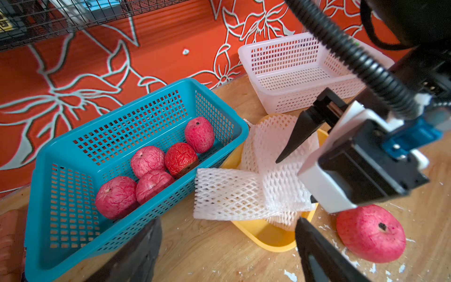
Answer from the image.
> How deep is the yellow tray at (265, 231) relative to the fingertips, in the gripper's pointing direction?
Looks like 4.6 inches.
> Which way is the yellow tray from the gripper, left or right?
Confirmed: right.
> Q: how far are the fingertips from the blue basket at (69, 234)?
12.0 inches.
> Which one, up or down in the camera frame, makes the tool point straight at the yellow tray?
In the picture, down.
